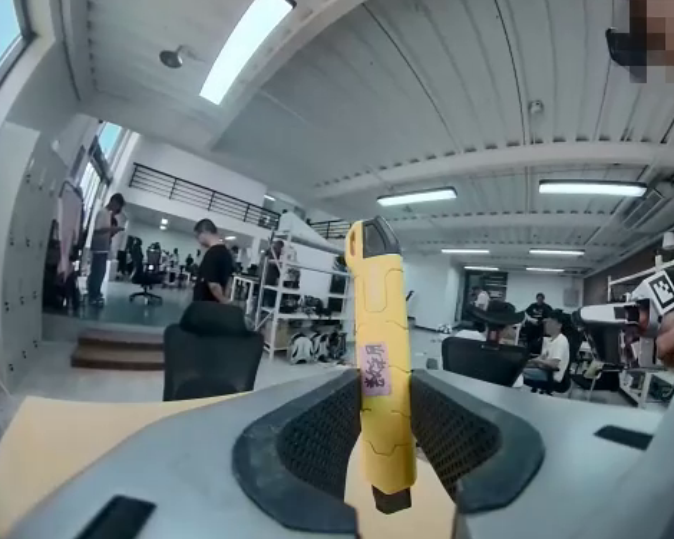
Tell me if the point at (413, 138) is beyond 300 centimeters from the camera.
nope
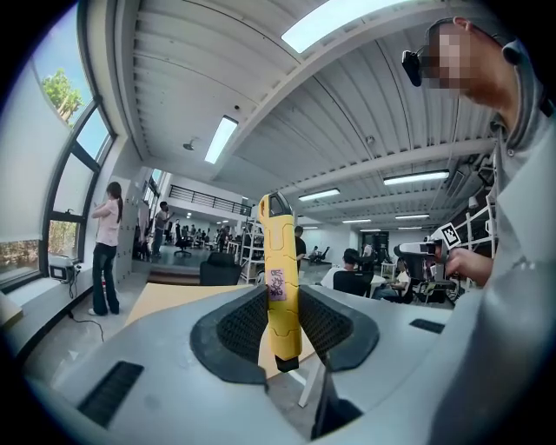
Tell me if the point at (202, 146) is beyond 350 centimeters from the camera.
nope
